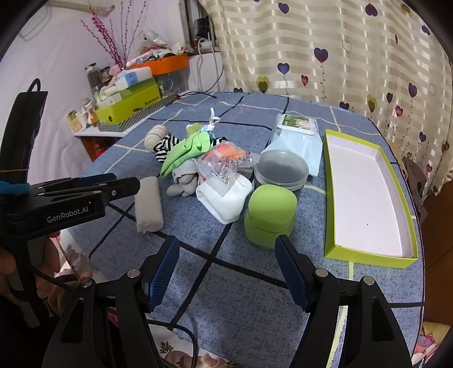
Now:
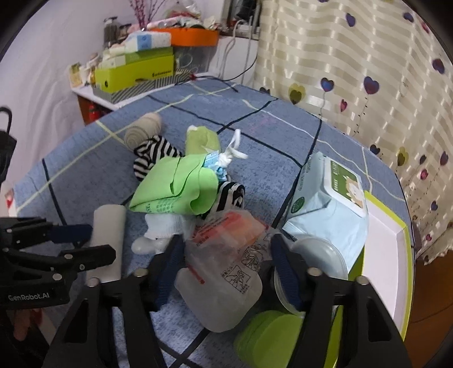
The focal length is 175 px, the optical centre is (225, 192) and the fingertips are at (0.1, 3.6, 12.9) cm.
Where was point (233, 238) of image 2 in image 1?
[222, 153]
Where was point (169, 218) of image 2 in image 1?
[187, 163]
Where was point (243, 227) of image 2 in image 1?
[226, 147]
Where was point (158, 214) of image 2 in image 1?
[180, 164]
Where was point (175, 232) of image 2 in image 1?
[192, 170]
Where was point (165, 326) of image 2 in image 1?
[196, 236]
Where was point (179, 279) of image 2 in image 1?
[199, 189]
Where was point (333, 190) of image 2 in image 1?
[283, 125]
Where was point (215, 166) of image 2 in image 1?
[206, 130]
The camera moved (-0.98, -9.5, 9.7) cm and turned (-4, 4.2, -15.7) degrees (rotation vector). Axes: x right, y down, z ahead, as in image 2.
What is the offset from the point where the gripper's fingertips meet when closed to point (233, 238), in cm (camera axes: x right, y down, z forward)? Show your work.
Match in image 1: (222, 153)
Lens distortion: small
With the camera's turn undone = (222, 153) rotated by (4, -4.2, 15.7) degrees = (222, 139)
Shift in y = 139 - 238 = -99 px
Pixels from centre = 139 - 192 = -53 px
Depth = (focal length · move down - pixels from centre · move ahead) / shift = (175 · (-9.5) - (-53) · 9.7) / (-99) = (-1662.5 - (-514.1)) / (-99) = -1148.4 / (-99) = 11.6 cm
Right of the camera = (x - centre x) · depth / focal length = (233 - 225) · 11.6 / 175 = 0.5 cm
Down from the camera = (y - centre y) · depth / focal length = (238 - 192) · 11.6 / 175 = 3.0 cm
Offset = (right, down, depth) - fingertips = (0.5, 3.0, 11.6) - (0.1, 3.6, 12.9) = (0.4, -0.6, -1.3) cm
Between the fingers? yes
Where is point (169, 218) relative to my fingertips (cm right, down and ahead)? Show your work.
Match in image 1: (187, 163)
Lens distortion: small
With the camera's turn undone = (187, 163) rotated by (4, -4.2, 15.7) degrees = (184, 138)
Shift in y = 138 - 218 = -80 px
Pixels from centre = 138 - 192 = -54 px
Depth = (focal length · move down - pixels from centre · move ahead) / shift = (175 · (-9.5) - (-54) · 9.7) / (-80) = (-1662.5 - (-523.8)) / (-80) = -1138.7 / (-80) = 14.2 cm
Right of the camera ≈ -4.8 cm
Down from the camera ≈ 2.2 cm
Offset = (right, down, depth) - fingertips = (-4.8, 2.2, 14.2) - (0.1, 3.6, 12.9) = (-4.9, -1.4, 1.3) cm
Between the fingers? no
